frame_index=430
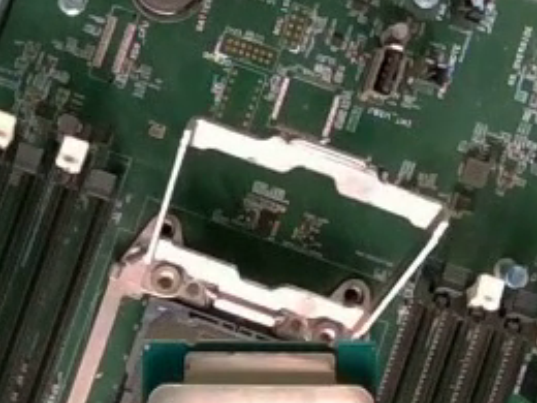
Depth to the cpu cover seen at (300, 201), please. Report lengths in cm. 23.4
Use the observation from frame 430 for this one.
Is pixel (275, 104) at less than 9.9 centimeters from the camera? Nope.
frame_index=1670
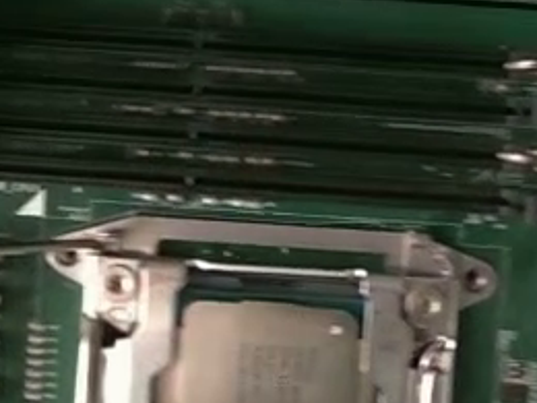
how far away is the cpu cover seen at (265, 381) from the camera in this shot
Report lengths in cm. 18.7
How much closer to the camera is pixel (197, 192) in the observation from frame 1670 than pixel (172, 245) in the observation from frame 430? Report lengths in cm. 3.0
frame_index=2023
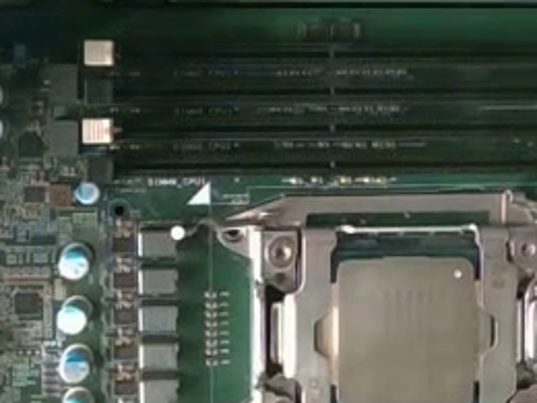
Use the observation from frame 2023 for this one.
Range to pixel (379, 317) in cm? 23.3
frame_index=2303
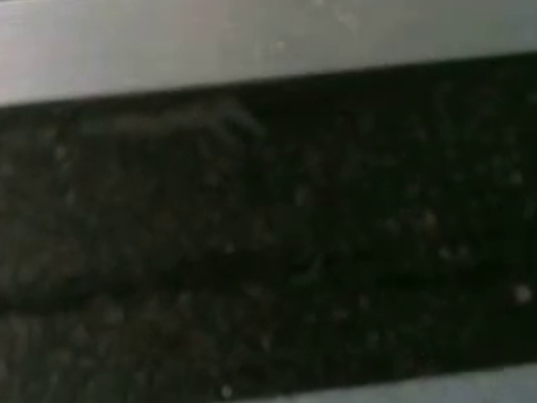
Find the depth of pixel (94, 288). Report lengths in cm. 3.4
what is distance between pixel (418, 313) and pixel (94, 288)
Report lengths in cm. 1.4
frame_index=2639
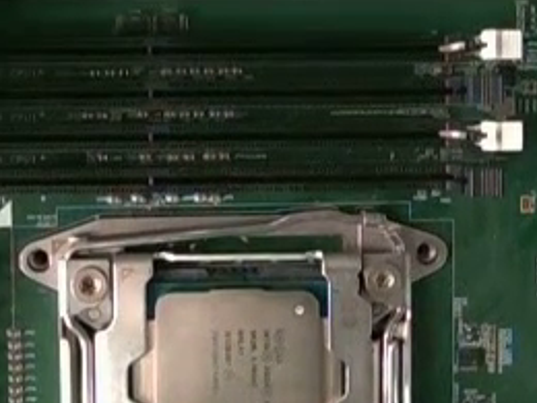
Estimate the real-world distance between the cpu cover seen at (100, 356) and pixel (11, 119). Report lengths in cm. 6.0
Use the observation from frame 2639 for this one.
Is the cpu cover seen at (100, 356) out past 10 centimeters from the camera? Yep.
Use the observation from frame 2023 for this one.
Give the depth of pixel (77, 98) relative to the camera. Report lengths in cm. 22.0
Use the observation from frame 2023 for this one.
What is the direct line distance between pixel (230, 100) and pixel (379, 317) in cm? 7.3
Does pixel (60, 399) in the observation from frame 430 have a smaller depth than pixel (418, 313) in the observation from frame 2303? Nope.
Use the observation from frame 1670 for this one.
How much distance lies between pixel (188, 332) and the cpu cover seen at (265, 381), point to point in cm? 2.0
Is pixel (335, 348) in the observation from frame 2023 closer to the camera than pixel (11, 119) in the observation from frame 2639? Nope.
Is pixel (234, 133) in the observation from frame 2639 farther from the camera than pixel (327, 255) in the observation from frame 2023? Nope.
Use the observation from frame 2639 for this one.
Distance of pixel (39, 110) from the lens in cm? 19.0
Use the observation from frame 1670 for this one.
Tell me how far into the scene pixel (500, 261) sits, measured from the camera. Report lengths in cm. 19.6
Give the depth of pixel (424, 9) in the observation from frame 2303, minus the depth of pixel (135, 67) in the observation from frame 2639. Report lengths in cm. 3.1
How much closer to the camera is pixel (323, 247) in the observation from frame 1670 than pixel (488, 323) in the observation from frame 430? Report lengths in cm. 4.2
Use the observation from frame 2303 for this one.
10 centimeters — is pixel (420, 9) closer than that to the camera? Nope.
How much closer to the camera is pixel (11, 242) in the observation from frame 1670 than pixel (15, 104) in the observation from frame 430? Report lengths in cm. 3.8
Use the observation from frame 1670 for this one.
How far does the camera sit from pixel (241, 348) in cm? 18.6
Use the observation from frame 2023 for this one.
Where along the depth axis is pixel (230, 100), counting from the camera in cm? 22.8
